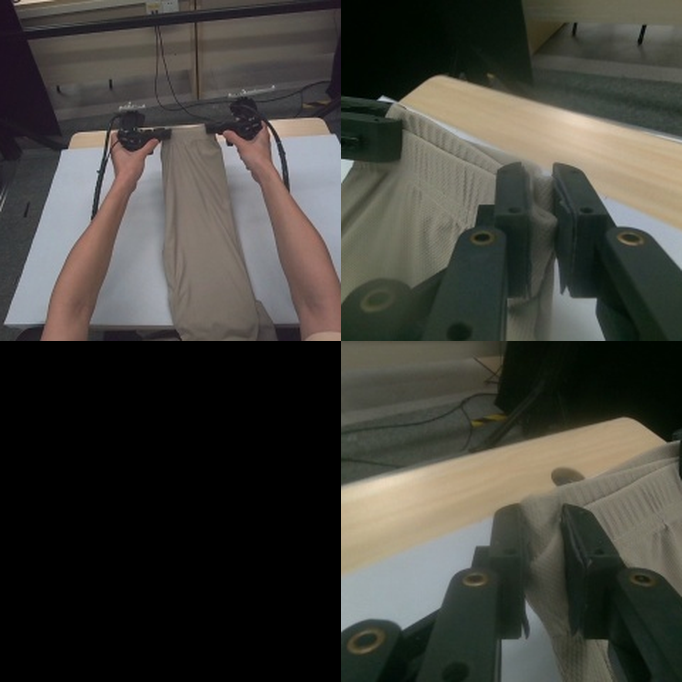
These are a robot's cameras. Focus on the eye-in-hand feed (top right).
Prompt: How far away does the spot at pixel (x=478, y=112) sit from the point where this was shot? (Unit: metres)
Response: about 0.43 meters

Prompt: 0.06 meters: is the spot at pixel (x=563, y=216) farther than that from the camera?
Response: yes

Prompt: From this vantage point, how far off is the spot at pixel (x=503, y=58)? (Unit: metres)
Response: about 1.30 meters

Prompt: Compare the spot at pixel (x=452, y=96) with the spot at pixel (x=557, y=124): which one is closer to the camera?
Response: the spot at pixel (x=557, y=124)

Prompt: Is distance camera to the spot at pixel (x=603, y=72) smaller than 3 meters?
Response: yes

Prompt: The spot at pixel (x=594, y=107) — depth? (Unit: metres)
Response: about 1.37 meters

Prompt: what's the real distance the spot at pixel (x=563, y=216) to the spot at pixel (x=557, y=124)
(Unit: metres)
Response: about 0.30 meters

